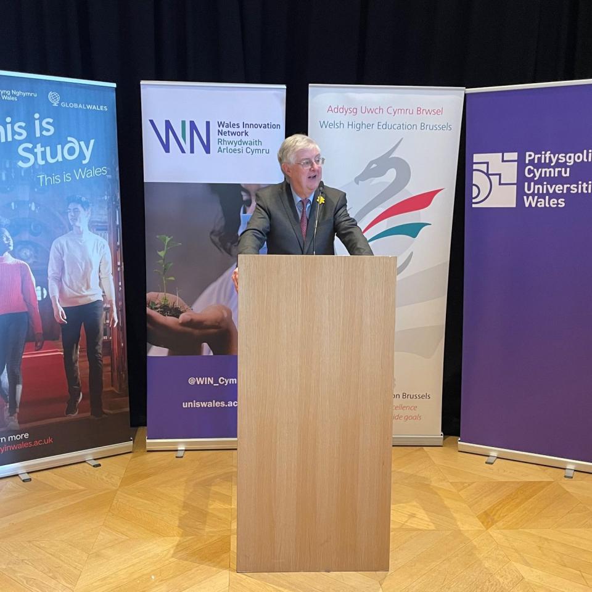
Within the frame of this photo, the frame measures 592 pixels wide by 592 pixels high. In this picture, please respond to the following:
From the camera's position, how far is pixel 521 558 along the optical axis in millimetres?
2500

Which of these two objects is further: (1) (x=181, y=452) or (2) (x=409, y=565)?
(1) (x=181, y=452)

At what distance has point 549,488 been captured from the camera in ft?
10.6

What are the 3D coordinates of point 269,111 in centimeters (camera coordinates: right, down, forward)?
(-16, -107, 350)

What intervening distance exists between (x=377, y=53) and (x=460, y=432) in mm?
2566

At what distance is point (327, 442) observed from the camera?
2.27 metres

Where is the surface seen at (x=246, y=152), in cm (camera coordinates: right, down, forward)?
(-29, -84, 351)

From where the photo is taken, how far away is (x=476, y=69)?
407cm

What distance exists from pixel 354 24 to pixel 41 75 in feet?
6.67

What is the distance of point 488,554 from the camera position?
2.53 m

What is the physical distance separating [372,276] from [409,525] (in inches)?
50.8

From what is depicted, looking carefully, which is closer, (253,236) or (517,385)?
(253,236)

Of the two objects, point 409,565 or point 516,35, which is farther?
point 516,35

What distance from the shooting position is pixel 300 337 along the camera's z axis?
2.23m

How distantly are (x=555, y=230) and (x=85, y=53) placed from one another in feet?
10.1

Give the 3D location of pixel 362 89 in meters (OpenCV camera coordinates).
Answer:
(0.40, -1.22, 3.57)

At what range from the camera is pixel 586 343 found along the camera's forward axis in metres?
3.39

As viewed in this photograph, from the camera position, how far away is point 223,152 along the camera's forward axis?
11.5 ft

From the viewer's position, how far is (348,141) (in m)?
3.61

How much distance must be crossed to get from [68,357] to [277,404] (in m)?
1.69

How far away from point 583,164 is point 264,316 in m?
2.16
